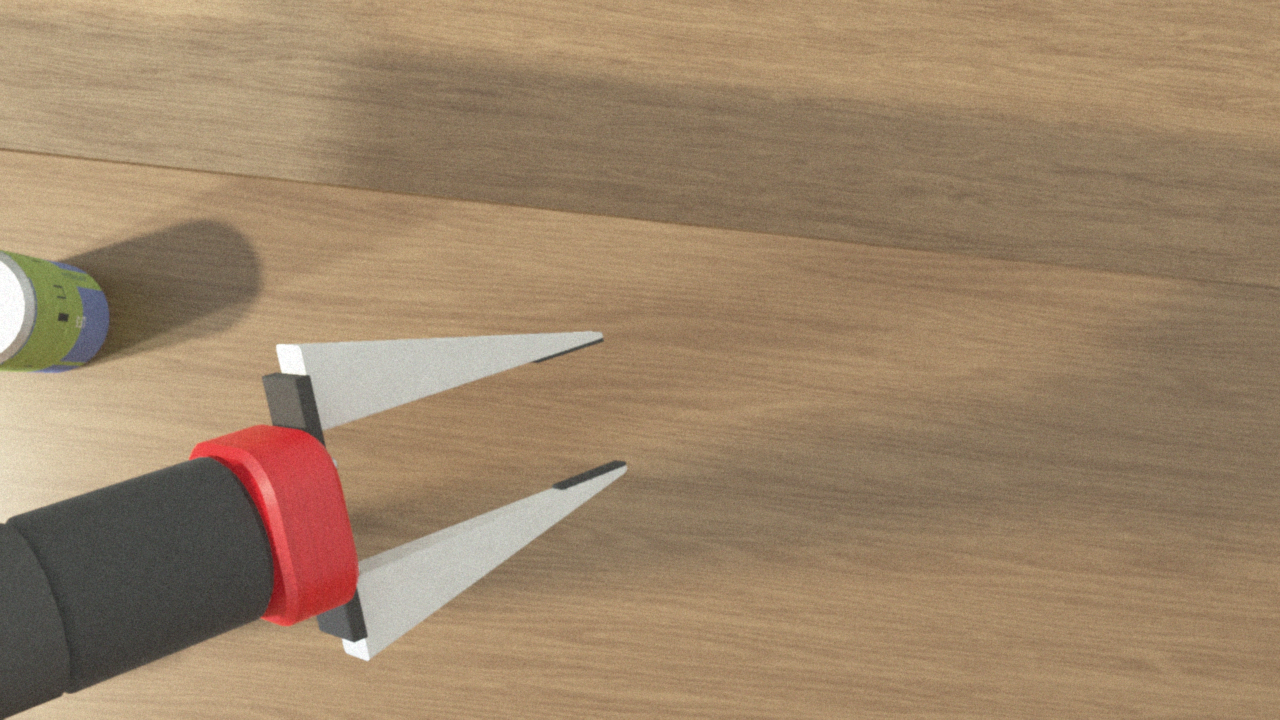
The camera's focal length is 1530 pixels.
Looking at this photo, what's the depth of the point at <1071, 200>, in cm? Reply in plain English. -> Its depth is about 164.4 centimeters.
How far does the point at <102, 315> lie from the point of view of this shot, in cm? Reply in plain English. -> About 90.9 centimeters from the camera.
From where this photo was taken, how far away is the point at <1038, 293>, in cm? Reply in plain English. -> It's roughly 92.6 centimeters from the lens.
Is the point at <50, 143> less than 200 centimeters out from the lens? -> yes
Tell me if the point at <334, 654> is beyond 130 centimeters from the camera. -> no
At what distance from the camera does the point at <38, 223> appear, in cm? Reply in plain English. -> About 92.6 centimeters from the camera.
